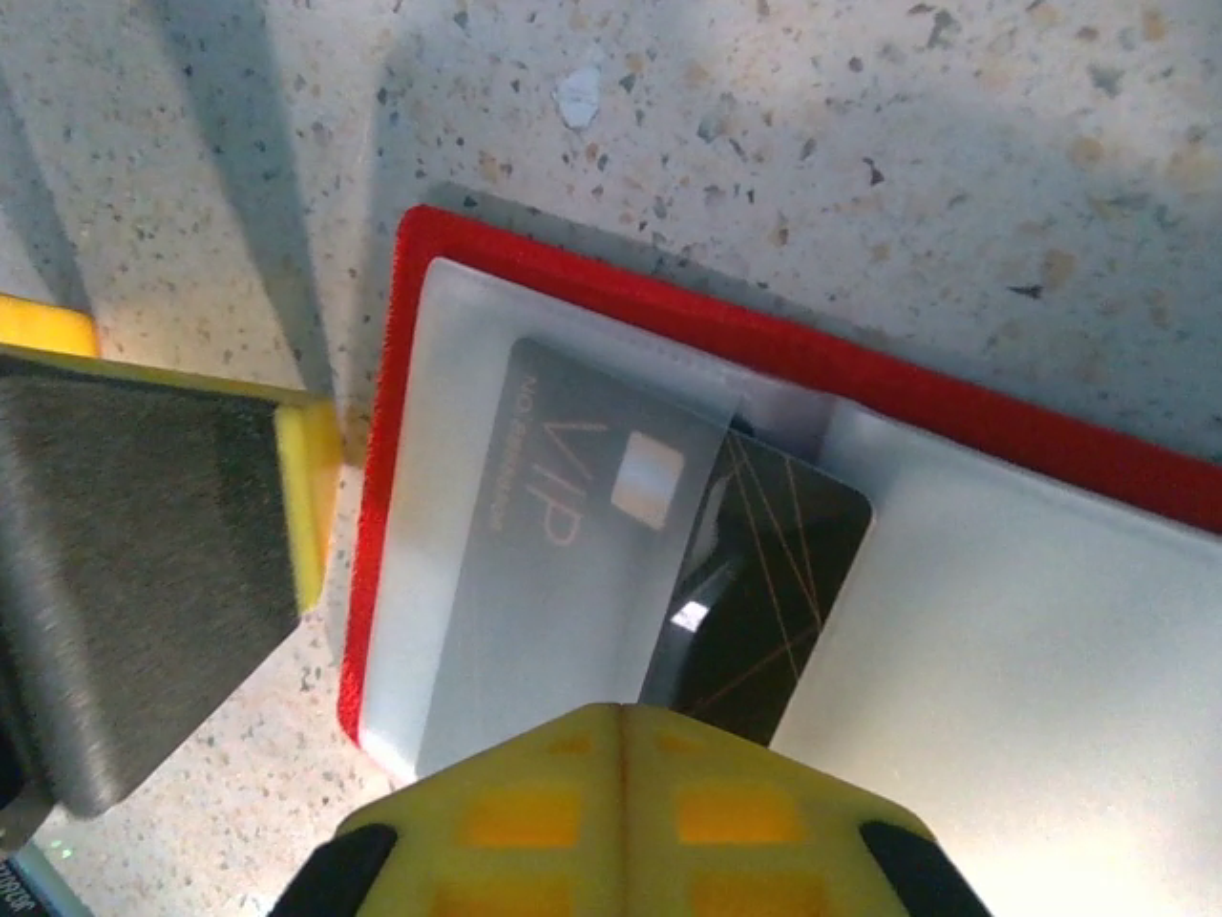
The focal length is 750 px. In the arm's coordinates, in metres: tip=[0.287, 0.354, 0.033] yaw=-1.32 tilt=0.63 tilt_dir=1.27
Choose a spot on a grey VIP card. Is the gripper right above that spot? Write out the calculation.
Grey VIP card: pixel (573, 488)
Going straight down, the gripper lands at: (675, 701)
Offset right in the image ≈ -0.016 m
Offset up in the image ≈ 0.029 m
Image right, in the arm's axes = (cos(yaw), sin(yaw)) = (cos(-1.32), sin(-1.32)) = (0.248, -0.969)
Image up, in the arm's axes = (-sin(yaw), cos(yaw)) = (0.969, 0.248)
Move = offset right * image right + offset up * image up = -0.016 * (0.248, -0.969) + 0.029 * (0.969, 0.248) = (0.024, 0.023) m
Goal = tip + move = (0.287, 0.354) + (0.024, 0.023) = (0.311, 0.377) m
Distance to move = sqrt(0.024^2 + 0.023^2) = 0.033 m
Lined up (within 0.02 m)? 0.033 >= 0.02, so no
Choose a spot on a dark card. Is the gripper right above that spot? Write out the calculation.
Dark card: pixel (774, 583)
Going straight down, the gripper lands at: (675, 701)
Offset right in the image ≈ 0.014 m
Offset up in the image ≈ 0.019 m
Image right, in the arm's axes = (cos(yaw), sin(yaw)) = (cos(-1.32), sin(-1.32)) = (0.248, -0.969)
Image up, in the arm's axes = (-sin(yaw), cos(yaw)) = (0.969, 0.248)
Move = offset right * image right + offset up * image up = 0.014 * (0.248, -0.969) + 0.019 * (0.969, 0.248) = (0.022, -0.009) m
Goal = tip + move = (0.287, 0.354) + (0.022, -0.009) = (0.309, 0.345) m
Distance to move = sqrt(0.022^2 + (-0.009)^2) = 0.024 m
Lined up (within 0.02 m)? 0.024 >= 0.02, so no
